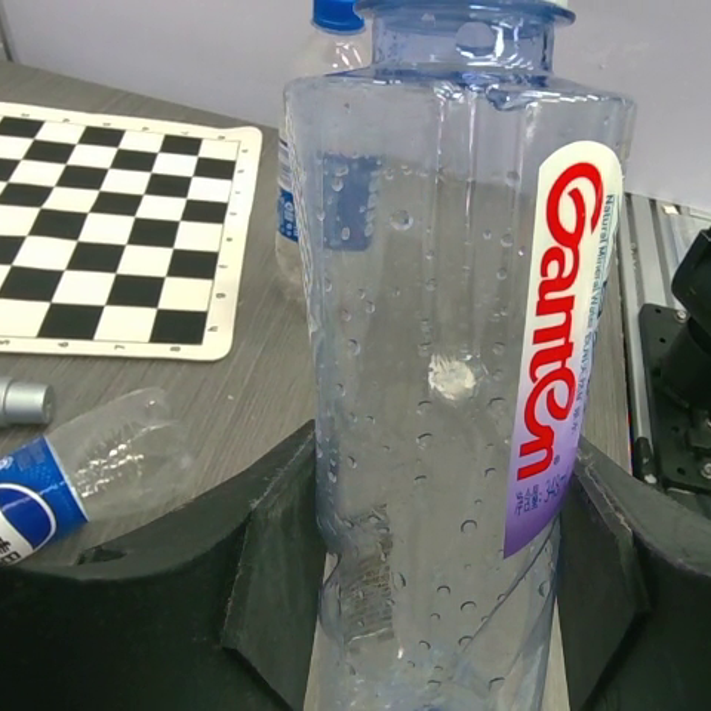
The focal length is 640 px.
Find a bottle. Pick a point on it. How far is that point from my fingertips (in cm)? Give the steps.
Where the fingertips would meet: pixel (433, 436), depth ≈ 14.9 cm
Bottle: pixel (454, 307), depth ≈ 9.0 cm
Ahead = object depth - fingertip depth = 9.0 - 14.9 = -5.9 cm
Right of the fingertips ≈ 0.4 cm
Down from the fingertips ≈ -2.5 cm
Total distance = √(ahead² + right² + down²) = √((-5.9)² + 0.4² + (-2.5)²) = 6.4 cm
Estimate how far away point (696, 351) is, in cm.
48.0
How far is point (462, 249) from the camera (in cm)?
8.6
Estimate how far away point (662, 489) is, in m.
0.460
